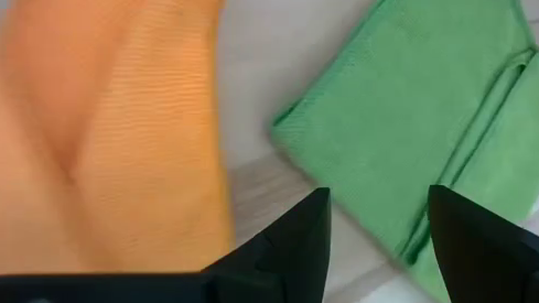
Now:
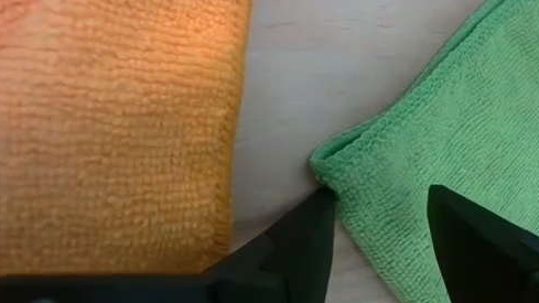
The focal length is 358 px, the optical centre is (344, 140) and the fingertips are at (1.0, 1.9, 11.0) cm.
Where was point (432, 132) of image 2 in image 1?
[344, 97]
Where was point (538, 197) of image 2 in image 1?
[432, 129]
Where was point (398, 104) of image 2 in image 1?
[317, 84]
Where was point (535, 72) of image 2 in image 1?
[416, 44]
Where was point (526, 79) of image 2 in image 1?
[410, 50]
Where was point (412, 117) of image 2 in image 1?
[328, 89]
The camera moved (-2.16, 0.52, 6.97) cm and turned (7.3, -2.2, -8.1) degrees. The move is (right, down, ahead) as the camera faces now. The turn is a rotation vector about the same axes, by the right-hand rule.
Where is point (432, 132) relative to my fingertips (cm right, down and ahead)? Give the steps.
Same point in image 1: (344, 97)
Lens distortion: small
Corrected for the turn = (344, 97) rotated by (-7.3, 2.2, 8.1) degrees = (360, 144)
Shift in x = 360 - 432 = -72 px
Pixels from centre = 360 - 344 = 16 px
Depth = (focal length · move right - pixels from centre · move ahead) / shift = (358 · (-2.16) - 16 · 6.97) / (-72) = (-773.28 - 111.52) / (-72) = -884.8 / (-72) = 12.3 cm
Right of the camera = (x - centre x) · depth / focal length = (432 - 344) · 12.3 / 358 = 3.0 cm
Down from the camera = (y - centre y) · depth / focal length = (132 - 140) · 12.3 / 358 = -0.3 cm
Offset = (right, down, depth) - fingertips = (3.0, -0.3, 12.3) - (1.0, 1.9, 11.0) = (2.0, -2.2, 1.3) cm
Between the fingers? no
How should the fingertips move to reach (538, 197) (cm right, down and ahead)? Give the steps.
Same point in image 1: (432, 129)
Lens distortion: small
Corrected for the turn = (432, 129) rotated by (-7.3, 2.2, 8.1) degrees = (445, 188)
Shift in x = 445 - 538 = -93 px
Pixels from centre = 445 - 344 = 101 px
Depth = (focal length · move right - pixels from centre · move ahead) / shift = (358 · (-2.16) - 101 · 6.97) / (-93) = (-773.28 - 703.97) / (-93) = -1477.25 / (-93) = 15.9 cm
Right of the camera = (x - centre x) · depth / focal length = (538 - 344) · 15.9 / 358 = 8.6 cm
Down from the camera = (y - centre y) · depth / focal length = (197 - 140) · 15.9 / 358 = 2.5 cm
Offset = (right, down, depth) - fingertips = (8.6, 2.5, 15.9) - (1.0, 1.9, 11.0) = (7.6, 0.6, 4.9) cm
Between the fingers? no
